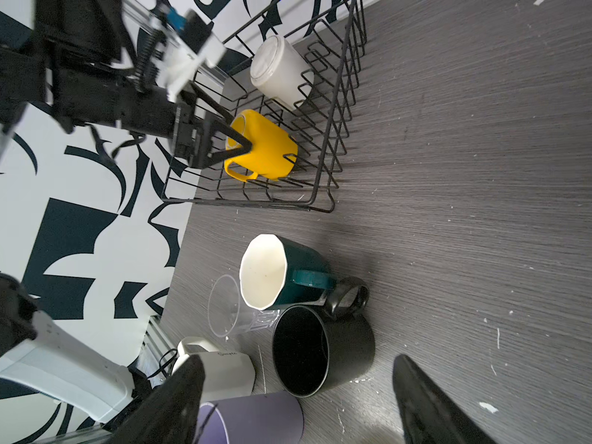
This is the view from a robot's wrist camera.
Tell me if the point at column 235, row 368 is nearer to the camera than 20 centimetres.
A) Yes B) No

B

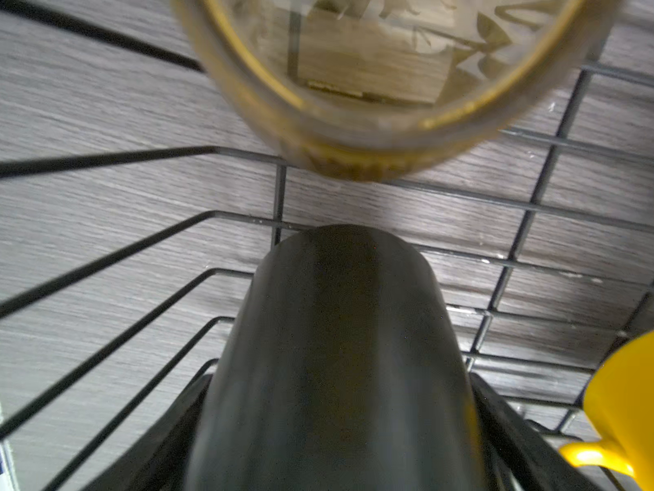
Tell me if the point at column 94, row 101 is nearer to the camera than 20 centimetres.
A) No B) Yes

B

